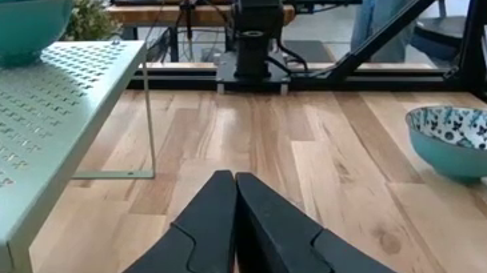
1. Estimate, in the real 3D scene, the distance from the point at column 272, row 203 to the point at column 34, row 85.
~26.2 centimeters.
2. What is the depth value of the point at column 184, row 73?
~81.2 centimeters.
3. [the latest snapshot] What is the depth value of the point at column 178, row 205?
~43.3 centimeters.
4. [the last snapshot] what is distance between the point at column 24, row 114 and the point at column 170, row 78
~55.4 centimeters.
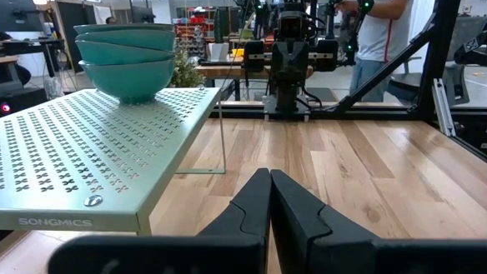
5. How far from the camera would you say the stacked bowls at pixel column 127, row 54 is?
~32.3 centimeters.
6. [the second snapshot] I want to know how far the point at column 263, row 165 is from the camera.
~51.5 centimeters.
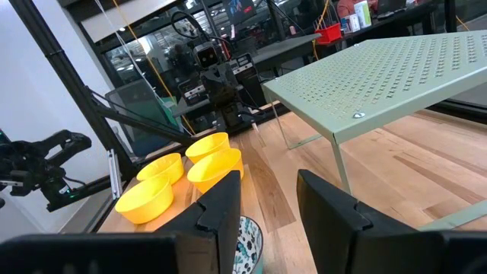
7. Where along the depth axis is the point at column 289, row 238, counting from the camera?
~31.6 centimeters.
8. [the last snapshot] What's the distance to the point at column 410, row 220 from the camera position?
~27.5 centimeters.
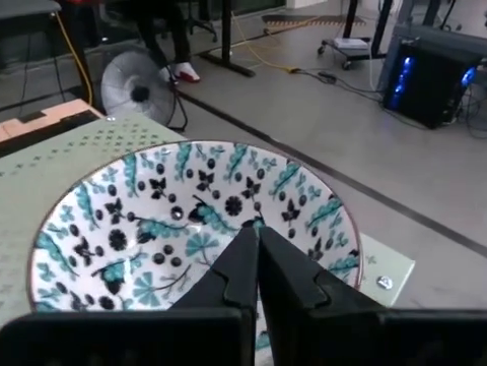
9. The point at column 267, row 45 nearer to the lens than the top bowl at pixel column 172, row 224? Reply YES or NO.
NO.
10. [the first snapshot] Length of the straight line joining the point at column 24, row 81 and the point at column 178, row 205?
~19.6 centimeters.
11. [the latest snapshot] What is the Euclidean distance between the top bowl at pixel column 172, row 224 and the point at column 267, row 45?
~416.7 centimeters.
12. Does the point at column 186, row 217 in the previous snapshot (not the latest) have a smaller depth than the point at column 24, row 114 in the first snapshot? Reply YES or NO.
YES.
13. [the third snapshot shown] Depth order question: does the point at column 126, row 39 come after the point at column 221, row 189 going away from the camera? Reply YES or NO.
YES.
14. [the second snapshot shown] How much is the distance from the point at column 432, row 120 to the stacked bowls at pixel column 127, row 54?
~77.7 centimeters.
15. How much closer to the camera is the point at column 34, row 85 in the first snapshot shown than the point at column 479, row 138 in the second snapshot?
45.0 centimeters.
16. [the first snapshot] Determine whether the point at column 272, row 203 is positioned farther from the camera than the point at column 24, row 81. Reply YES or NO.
NO.
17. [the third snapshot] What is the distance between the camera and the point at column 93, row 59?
~276.7 centimeters.
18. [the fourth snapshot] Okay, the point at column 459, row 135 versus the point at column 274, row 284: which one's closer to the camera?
The point at column 274, row 284.
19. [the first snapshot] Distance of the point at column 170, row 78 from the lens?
~78.7 centimeters.
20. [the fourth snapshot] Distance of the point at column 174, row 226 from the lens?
~17.7 centimeters.
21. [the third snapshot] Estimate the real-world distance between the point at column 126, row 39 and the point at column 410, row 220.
~309.8 centimeters.
